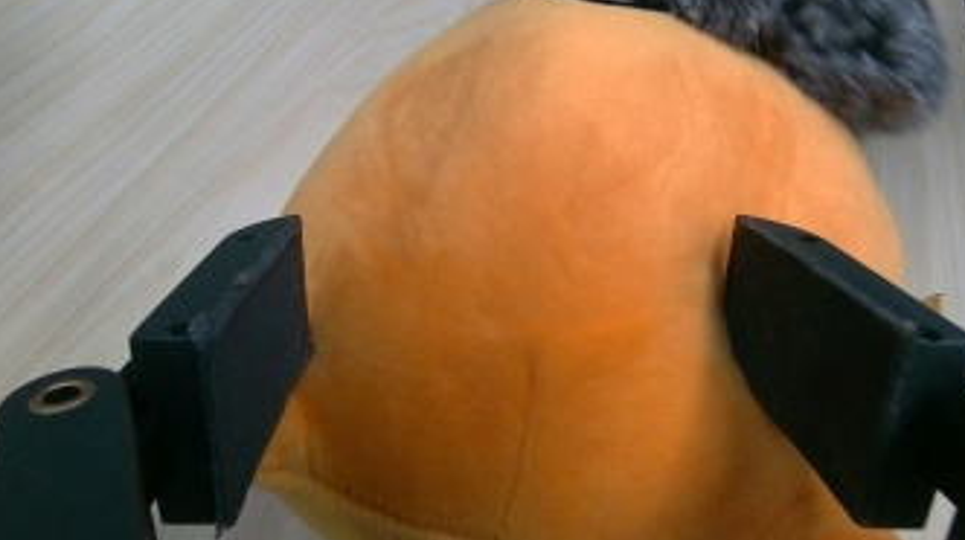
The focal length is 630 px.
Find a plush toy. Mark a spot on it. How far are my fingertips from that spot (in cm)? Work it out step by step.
Where the fingertips would meet: pixel (513, 256), depth: about 11.4 cm
Plush toy: pixel (524, 425), depth: about 9.1 cm
Ahead = object depth - fingertip depth = 9.1 - 11.4 = -2.3 cm
Right of the fingertips: about 0.0 cm
Down from the fingertips: about 2.3 cm
Straight-line distance = sqrt(ahead^2 + right^2 + down^2) = sqrt((-2.3)^2 + 0.0^2 + 2.3^2) = 3.3 cm
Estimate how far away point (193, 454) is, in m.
0.067
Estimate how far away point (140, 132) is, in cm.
22.5
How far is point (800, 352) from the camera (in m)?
0.080
